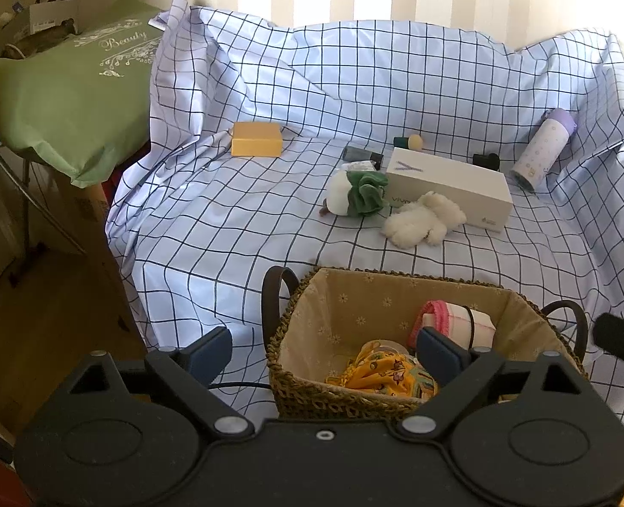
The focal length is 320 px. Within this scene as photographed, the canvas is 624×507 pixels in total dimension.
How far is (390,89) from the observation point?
0.529 metres

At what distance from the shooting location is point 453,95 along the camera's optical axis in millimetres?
505

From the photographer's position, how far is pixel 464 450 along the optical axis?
47 mm

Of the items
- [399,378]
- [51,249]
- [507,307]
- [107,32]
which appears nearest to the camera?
[399,378]

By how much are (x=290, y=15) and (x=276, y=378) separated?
2.164ft

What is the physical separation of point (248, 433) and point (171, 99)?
493 mm

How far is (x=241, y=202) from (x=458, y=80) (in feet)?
1.485

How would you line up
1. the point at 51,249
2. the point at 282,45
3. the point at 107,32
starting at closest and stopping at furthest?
the point at 107,32 < the point at 282,45 < the point at 51,249

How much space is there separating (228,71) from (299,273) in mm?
455

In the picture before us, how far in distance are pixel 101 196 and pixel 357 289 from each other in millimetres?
453

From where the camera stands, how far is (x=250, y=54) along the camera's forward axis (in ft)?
1.671

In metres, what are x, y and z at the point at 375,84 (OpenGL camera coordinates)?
(0.116, 0.317, -0.531)

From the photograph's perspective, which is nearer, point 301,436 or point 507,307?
point 301,436

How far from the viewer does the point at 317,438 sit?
56 millimetres

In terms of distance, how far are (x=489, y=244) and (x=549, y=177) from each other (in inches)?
11.08

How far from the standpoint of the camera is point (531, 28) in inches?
16.40

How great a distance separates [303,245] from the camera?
33.7 cm

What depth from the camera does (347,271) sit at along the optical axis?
12.09 inches

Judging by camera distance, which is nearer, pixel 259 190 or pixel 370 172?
pixel 370 172

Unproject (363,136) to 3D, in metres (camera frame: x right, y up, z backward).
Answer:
(0.098, 0.228, -0.587)

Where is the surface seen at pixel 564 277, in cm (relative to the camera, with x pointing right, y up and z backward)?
(31.4, -3.0, -30.5)

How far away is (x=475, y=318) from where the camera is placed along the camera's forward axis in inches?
10.32

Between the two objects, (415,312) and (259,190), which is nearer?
(415,312)
